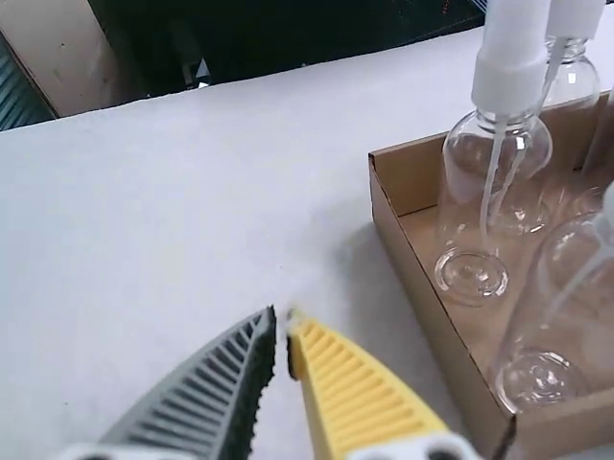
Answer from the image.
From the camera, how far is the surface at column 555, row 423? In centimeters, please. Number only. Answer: 13.1
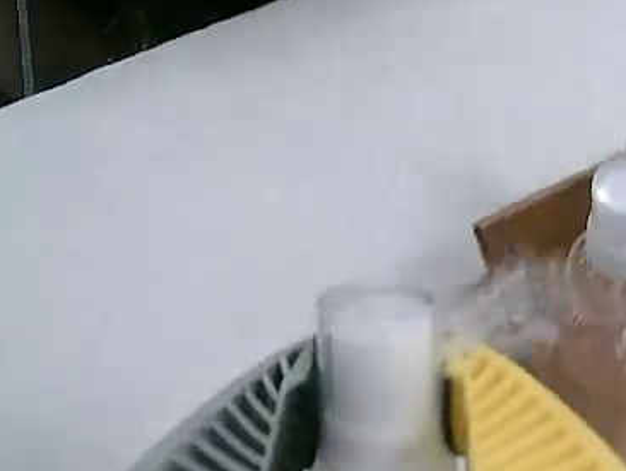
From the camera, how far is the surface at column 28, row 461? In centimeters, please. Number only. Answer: 39.7
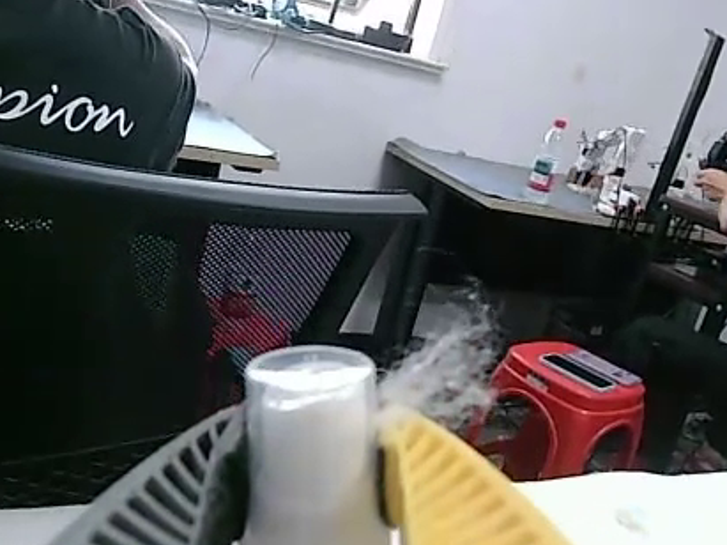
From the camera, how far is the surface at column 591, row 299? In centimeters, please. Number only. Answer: 236.1
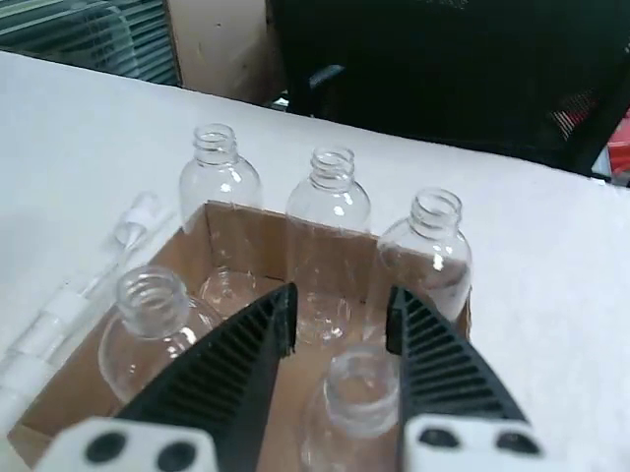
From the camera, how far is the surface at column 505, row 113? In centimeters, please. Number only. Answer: 55.2
